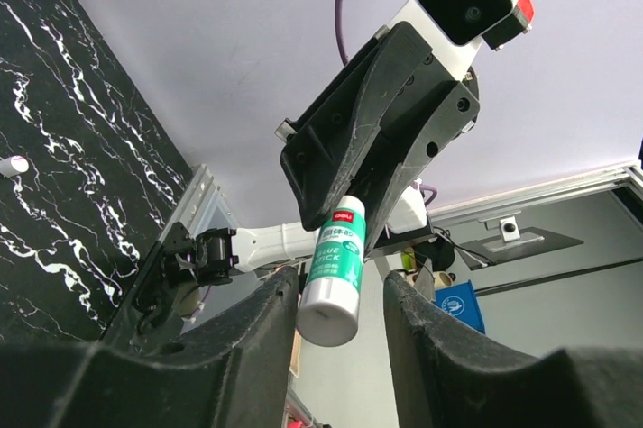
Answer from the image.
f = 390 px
gripper opening for the glue stick at <328, 306> - 17 millimetres.
the small white cap at <13, 166> / the glue stick at <328, 306> distance - 503 millimetres.
the small white cap at <13, 166> distance from viewpoint - 441 millimetres.
